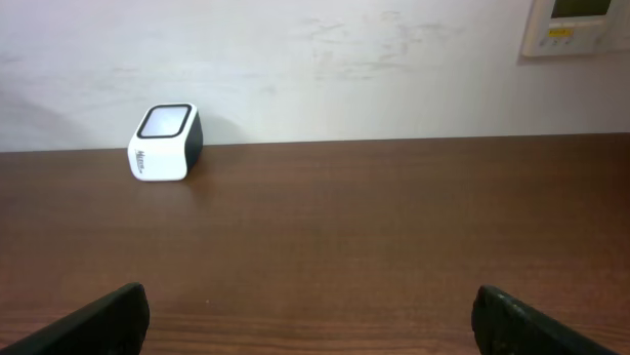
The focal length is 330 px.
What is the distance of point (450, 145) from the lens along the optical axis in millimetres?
595

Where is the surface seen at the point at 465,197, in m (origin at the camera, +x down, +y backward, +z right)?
(0.027, -0.446, 0.201)

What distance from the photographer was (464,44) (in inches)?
21.69

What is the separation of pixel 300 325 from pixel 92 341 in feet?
0.77

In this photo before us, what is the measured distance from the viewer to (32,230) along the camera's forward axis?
419 millimetres

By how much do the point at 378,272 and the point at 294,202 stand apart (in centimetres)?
16.2

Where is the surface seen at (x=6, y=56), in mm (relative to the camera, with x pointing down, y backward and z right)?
(-213, -574, -546)

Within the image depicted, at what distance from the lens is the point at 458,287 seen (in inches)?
12.33

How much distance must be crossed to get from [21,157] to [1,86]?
133mm

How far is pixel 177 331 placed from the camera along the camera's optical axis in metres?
0.28

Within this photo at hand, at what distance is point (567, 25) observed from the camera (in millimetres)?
520

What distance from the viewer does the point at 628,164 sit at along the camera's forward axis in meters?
0.51

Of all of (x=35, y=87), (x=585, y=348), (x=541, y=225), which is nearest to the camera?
(x=585, y=348)

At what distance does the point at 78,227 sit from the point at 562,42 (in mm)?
763

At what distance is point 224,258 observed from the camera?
14.15 inches

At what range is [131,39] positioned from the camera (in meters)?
0.56

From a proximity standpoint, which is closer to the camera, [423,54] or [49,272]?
[49,272]

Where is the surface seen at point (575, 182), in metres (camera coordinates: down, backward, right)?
(0.007, -0.471, 0.366)

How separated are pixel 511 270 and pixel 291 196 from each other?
0.27 metres

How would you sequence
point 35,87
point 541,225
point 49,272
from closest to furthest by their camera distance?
point 49,272
point 541,225
point 35,87

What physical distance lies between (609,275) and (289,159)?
429 mm

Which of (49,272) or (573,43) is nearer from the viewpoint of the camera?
(49,272)
